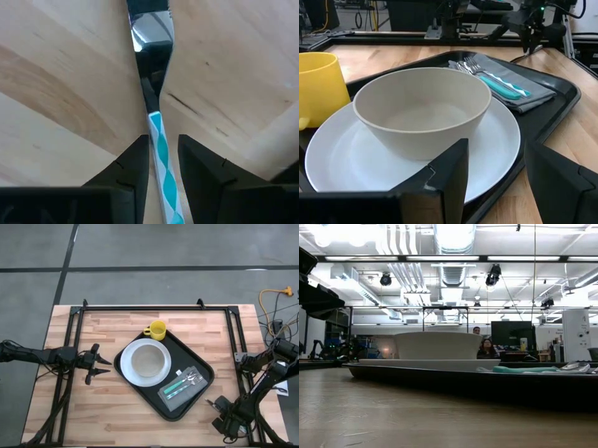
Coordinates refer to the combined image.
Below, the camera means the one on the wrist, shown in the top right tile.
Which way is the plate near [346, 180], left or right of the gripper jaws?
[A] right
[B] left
B
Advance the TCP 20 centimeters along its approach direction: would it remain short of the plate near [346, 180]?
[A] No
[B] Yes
A
